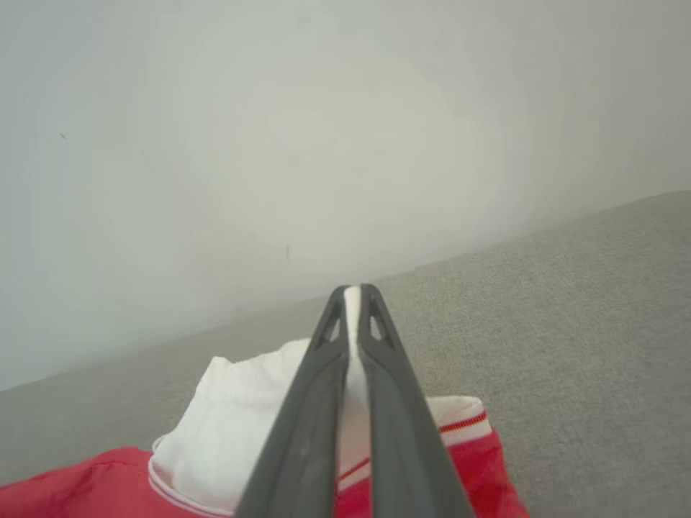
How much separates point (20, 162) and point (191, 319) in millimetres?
302

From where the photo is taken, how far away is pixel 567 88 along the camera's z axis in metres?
0.38

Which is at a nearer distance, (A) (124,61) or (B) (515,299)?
(B) (515,299)

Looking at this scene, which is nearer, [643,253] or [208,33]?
[643,253]

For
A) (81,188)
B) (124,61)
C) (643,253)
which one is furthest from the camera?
(81,188)

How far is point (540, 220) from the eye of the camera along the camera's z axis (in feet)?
1.47

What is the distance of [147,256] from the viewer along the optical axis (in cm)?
53.1

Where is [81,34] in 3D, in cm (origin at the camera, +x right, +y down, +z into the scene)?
(-28.8, -24.5, 40.9)

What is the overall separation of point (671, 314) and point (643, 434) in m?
0.09

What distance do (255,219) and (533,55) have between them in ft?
1.24

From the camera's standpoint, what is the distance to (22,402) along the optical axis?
0.47 m

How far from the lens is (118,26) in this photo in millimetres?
403

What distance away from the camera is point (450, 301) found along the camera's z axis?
0.915 ft

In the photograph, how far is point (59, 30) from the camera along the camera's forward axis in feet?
1.34

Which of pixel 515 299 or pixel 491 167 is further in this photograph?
pixel 491 167

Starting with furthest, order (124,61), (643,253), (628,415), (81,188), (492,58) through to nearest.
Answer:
(81,188) → (124,61) → (492,58) → (643,253) → (628,415)

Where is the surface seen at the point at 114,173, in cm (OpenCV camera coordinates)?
(-29.7, -10.9, 47.9)

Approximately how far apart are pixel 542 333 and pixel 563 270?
0.244 feet

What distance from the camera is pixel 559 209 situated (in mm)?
440

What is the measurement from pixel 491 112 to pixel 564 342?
297mm

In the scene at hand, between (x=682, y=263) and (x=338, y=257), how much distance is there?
0.37 metres

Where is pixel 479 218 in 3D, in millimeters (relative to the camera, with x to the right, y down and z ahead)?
(175, -53, 456)

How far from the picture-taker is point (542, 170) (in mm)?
422
